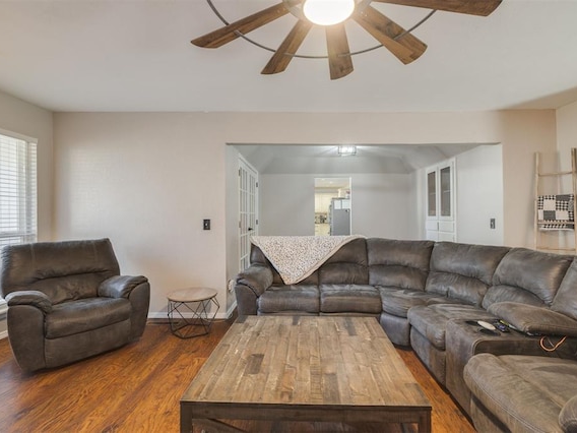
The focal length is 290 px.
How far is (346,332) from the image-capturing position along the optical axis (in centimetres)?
203

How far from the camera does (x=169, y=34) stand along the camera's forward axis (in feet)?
6.69

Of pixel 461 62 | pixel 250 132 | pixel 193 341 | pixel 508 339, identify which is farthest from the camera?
pixel 250 132

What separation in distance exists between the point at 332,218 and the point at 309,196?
1011mm

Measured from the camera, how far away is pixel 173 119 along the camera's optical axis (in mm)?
3617

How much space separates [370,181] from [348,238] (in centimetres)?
314

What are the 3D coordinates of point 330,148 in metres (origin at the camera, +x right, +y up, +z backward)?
(0.81, 1.29, -5.58)

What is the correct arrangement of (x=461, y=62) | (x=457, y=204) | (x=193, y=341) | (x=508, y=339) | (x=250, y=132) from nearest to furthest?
(x=508, y=339) → (x=461, y=62) → (x=193, y=341) → (x=250, y=132) → (x=457, y=204)

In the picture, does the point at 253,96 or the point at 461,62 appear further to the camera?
the point at 253,96

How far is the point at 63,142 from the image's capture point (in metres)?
3.67

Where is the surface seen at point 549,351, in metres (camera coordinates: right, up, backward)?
(1.51, -0.78, -1.66)

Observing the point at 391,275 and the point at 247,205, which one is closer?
the point at 391,275

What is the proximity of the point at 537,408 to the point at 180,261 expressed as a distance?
3382 millimetres

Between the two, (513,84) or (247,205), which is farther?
(247,205)

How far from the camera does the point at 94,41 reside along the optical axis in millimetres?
2135

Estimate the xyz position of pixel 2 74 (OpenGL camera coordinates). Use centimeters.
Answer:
(-252, 125, -268)

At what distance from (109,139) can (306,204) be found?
12.7 feet

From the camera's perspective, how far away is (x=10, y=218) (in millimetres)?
3208

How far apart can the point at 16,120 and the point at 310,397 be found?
13.1ft

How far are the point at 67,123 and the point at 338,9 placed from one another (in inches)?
149

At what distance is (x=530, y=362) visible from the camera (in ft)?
5.02

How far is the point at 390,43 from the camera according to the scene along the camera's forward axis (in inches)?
58.2

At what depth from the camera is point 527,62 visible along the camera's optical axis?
234cm
